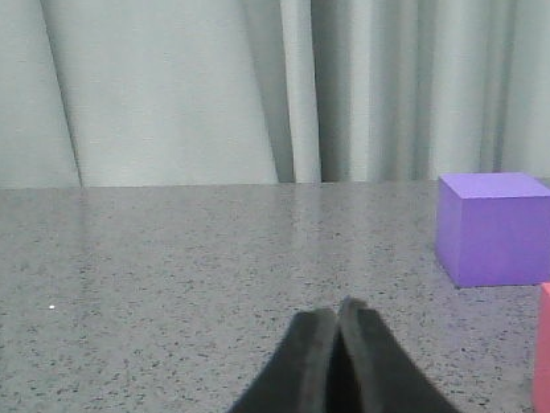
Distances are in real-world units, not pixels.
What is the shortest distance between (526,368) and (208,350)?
0.163 metres

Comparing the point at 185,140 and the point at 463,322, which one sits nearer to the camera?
the point at 463,322

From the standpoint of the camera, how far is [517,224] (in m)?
0.391

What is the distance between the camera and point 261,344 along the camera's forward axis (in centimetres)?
35.0

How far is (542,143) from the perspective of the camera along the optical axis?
2.169 feet

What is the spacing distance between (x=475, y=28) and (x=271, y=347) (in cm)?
41.9

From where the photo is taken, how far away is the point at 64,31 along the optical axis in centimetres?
64.2

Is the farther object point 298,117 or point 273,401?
point 298,117

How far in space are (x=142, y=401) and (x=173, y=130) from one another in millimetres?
398

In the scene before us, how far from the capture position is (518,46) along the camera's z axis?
65.1 centimetres

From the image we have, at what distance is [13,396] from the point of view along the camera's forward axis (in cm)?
31.6

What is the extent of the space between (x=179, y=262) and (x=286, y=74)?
265mm

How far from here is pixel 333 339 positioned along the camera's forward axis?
0.355 feet

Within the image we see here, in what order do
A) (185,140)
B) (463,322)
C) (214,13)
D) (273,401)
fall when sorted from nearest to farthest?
(273,401) → (463,322) → (214,13) → (185,140)

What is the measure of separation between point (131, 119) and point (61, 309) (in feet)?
0.976

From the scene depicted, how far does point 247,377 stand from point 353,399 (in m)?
0.233

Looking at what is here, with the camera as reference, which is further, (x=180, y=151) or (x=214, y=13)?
(x=180, y=151)

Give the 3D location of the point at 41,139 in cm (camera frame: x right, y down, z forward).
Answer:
(-22.9, -6.6, 66.7)

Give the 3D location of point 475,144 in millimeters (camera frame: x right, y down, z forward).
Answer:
(209, -64, 662)

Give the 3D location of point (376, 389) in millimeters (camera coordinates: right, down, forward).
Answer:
(14, 25, 86)

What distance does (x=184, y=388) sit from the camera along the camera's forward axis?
0.313m

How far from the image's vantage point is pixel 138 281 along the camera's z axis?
1.448 ft

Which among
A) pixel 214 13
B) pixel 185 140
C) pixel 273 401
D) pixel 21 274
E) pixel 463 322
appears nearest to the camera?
pixel 273 401
